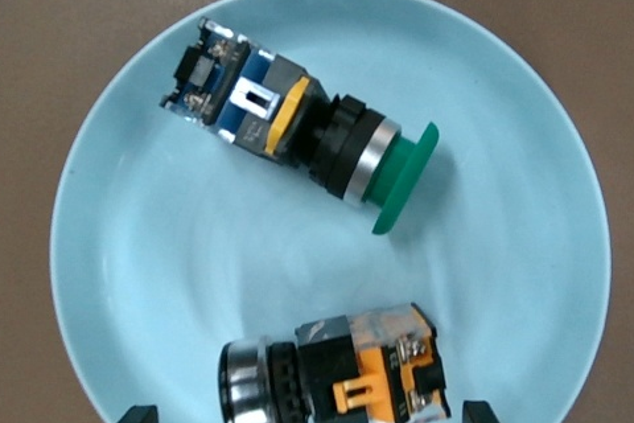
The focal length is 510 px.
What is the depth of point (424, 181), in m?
0.178
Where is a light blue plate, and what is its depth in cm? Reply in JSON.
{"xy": [193, 246], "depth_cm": 18.7}
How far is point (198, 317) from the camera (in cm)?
18.9
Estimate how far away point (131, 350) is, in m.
0.189
